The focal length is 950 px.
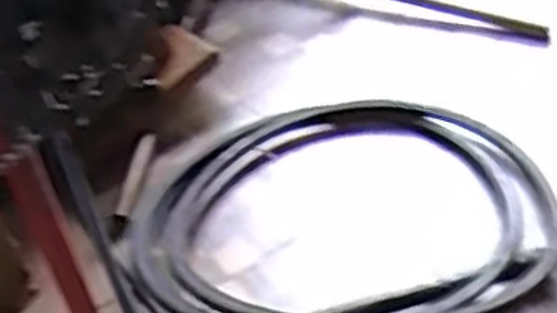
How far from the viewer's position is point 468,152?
1697 millimetres

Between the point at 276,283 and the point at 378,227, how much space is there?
21.6 centimetres

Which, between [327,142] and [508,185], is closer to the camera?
[508,185]

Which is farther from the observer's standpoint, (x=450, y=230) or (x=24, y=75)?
(x=450, y=230)

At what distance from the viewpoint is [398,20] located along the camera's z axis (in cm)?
202.7

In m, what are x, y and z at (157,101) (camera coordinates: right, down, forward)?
(-0.225, -0.102, 1.813)

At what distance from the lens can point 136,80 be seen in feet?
5.72

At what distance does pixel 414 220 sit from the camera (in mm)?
1687

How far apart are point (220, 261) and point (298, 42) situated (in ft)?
1.89

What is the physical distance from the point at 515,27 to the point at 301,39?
0.45 meters

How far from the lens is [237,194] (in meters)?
1.75

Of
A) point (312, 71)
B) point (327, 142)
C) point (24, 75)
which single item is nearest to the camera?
point (24, 75)

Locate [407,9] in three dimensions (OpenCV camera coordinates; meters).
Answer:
(0.281, -0.320, 2.070)

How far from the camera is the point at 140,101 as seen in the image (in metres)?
1.77

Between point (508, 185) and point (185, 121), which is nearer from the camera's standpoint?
point (508, 185)

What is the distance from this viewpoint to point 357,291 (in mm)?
1661

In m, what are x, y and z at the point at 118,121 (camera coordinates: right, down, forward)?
(-0.290, -0.064, 1.764)

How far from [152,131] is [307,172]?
1.027ft

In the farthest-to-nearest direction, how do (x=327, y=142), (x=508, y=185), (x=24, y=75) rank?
(x=327, y=142), (x=508, y=185), (x=24, y=75)

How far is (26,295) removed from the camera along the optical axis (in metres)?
1.69

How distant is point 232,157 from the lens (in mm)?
1789

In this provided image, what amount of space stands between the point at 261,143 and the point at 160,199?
0.21 meters

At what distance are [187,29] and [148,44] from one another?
0.14 m
